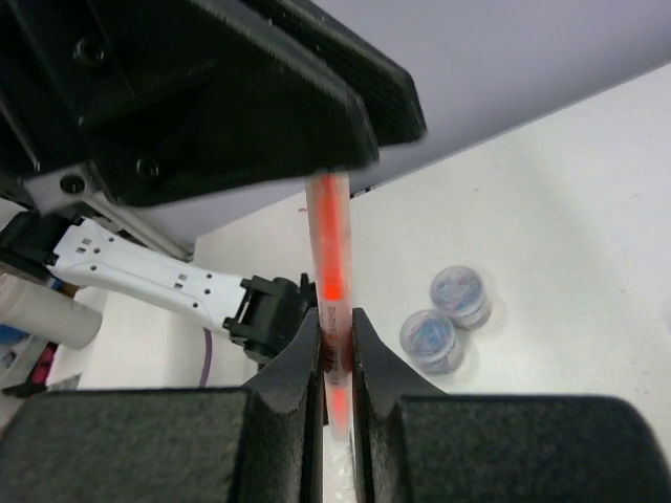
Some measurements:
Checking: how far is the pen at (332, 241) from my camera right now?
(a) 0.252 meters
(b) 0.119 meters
b
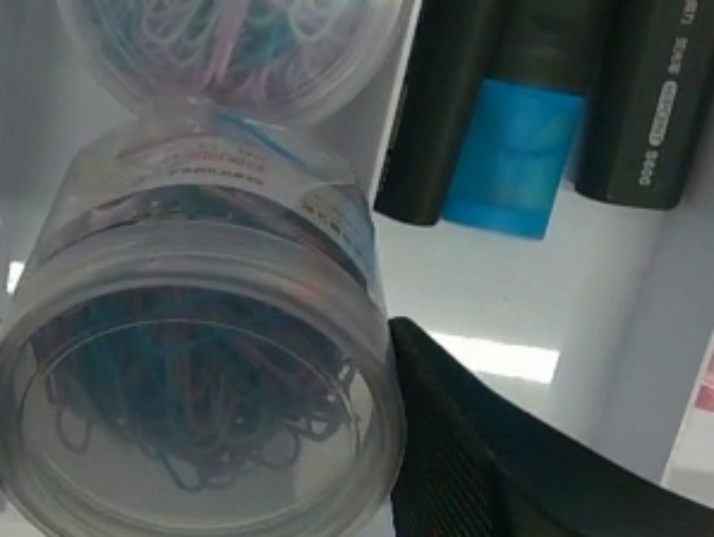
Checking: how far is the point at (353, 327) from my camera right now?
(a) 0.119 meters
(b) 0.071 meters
a
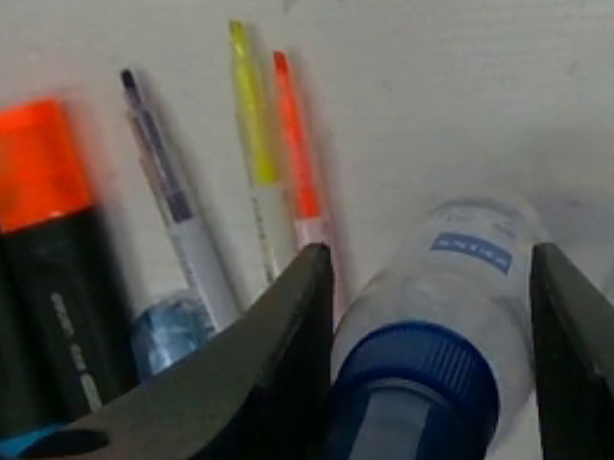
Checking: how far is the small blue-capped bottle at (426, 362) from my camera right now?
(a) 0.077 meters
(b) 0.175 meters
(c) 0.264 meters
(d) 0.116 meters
d
